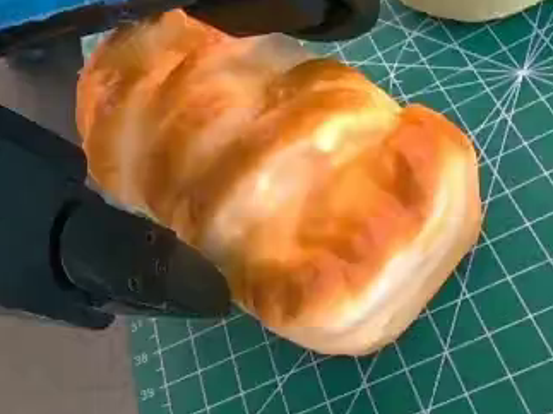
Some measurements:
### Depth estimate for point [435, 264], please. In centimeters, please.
12.9 centimeters

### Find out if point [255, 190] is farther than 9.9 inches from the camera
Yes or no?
No

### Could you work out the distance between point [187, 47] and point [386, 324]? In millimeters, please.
69 millimeters

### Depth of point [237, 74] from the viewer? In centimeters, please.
13.5 centimeters

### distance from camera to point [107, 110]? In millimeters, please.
139 millimeters

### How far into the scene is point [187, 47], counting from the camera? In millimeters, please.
140 millimeters

